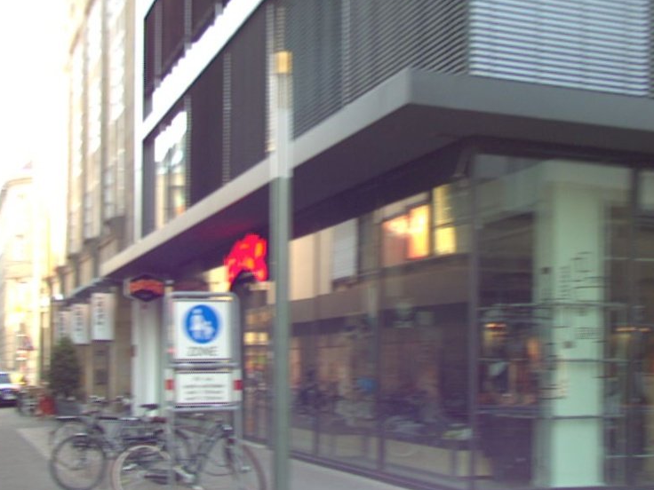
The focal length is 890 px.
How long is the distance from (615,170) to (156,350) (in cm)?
1434

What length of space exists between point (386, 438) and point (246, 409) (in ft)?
18.6

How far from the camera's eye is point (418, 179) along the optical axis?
11850 millimetres

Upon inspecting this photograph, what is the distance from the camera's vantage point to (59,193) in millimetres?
44828

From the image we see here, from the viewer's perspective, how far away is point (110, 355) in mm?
31032

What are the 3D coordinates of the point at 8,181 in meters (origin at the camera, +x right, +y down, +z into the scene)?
(-28.63, -5.60, 78.23)

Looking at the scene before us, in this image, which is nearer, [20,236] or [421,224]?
[421,224]

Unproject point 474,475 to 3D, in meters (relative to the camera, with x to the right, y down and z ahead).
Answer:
(1.52, 2.33, 9.24)

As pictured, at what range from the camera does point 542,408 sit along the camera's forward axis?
10135 millimetres

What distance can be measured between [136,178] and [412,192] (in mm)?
13580

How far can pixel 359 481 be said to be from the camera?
37.1 ft

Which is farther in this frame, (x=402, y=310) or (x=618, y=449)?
(x=402, y=310)

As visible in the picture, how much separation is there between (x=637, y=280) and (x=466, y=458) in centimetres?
273

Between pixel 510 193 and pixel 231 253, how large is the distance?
6983 millimetres

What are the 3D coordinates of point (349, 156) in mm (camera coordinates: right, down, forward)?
(242, -980, 10614)

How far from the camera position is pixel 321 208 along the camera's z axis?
1319 cm

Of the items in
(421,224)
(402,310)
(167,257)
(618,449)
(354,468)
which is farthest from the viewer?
(167,257)

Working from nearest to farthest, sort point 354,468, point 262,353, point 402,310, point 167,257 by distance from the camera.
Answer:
point 262,353, point 354,468, point 402,310, point 167,257

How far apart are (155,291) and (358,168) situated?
1155cm

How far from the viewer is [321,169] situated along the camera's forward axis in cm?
1122

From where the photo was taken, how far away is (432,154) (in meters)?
10.4

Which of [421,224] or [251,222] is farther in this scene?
[251,222]

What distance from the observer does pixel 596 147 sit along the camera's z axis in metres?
10.2
